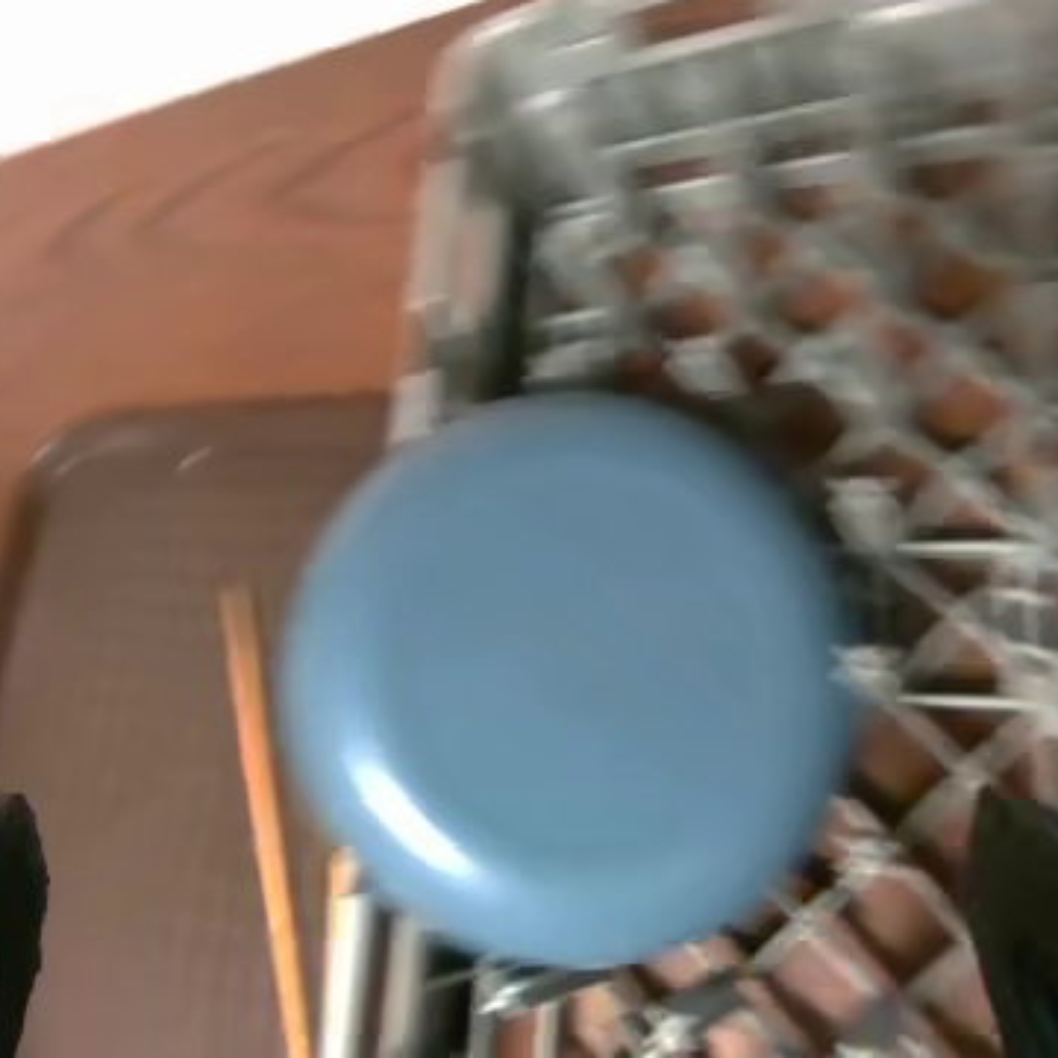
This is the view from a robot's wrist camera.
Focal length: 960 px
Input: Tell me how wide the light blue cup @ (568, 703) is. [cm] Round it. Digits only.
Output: 18
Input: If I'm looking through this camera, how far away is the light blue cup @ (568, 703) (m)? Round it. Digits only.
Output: 0.29
